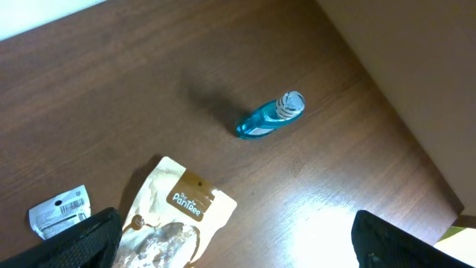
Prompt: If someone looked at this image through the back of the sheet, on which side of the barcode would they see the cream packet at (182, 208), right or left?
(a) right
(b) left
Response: b

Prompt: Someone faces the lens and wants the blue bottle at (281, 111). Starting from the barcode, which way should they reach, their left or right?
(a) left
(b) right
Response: a

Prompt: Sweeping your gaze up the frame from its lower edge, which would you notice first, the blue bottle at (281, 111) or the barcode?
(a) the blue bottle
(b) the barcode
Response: b

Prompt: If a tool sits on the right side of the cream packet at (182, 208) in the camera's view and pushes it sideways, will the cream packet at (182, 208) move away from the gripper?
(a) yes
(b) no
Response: a

